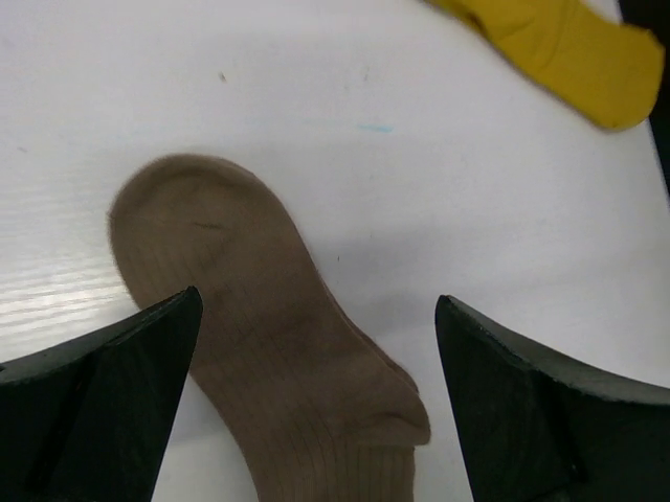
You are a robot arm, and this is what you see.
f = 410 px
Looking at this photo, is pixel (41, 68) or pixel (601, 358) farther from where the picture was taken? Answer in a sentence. Pixel (601, 358) is further away.
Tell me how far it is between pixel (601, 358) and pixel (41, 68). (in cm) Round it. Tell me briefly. Around 36 centimeters.
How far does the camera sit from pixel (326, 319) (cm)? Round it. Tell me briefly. Depth: 21 centimeters.
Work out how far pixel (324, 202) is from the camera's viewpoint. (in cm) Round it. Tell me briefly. Close to 22 centimeters.
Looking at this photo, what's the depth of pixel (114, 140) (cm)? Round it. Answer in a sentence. The camera is 19 centimeters from pixel (114, 140).
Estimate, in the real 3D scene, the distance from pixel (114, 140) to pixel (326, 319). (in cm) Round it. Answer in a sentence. The distance is about 13 centimeters.
